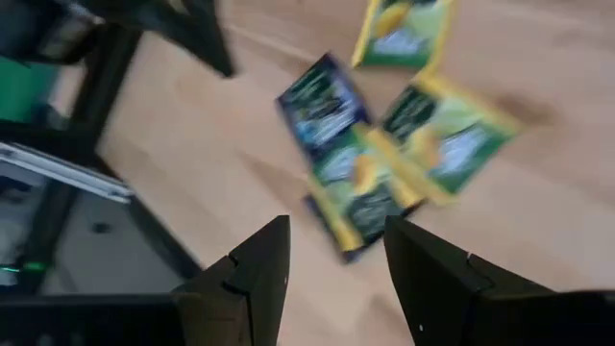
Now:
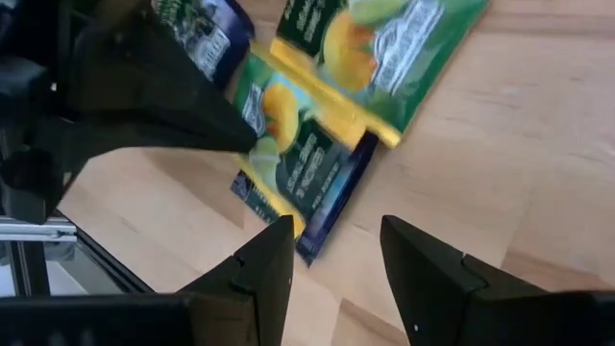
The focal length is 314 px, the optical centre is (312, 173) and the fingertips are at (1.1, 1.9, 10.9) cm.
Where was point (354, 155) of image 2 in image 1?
[407, 210]
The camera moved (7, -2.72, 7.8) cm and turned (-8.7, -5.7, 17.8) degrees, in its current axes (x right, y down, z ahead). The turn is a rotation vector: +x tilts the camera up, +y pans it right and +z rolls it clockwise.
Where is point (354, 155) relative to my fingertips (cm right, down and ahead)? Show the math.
In image 1: (407, 210)
Lens distortion: small
With the camera's turn undone = (407, 210) rotated by (8.7, 5.7, -17.8) degrees = (442, 126)
Parallax in x = 442 − 354 = 88 px
Pixels from centre = 442 − 312 = 130 px
Depth = (focal length × move right − pixels from centre × move ahead) / parallax = (314 × 7 − 130 × 7.8) / 88 = (2198 − 1014) / 88 = 1184 / 88 = 13.5 cm
Right of the camera = (x − centre x) × depth / focal length = (354 − 312) × 13.5 / 314 = 1.8 cm
Down from the camera = (y − centre y) × depth / focal length = (155 − 173) × 13.5 / 314 = -0.8 cm
From the fingertips = (right, down, depth) − fingertips = (1.8, -0.8, 13.5) − (1.1, 1.9, 10.9) = (0.7, -2.7, 2.6) cm
Between the fingers? no
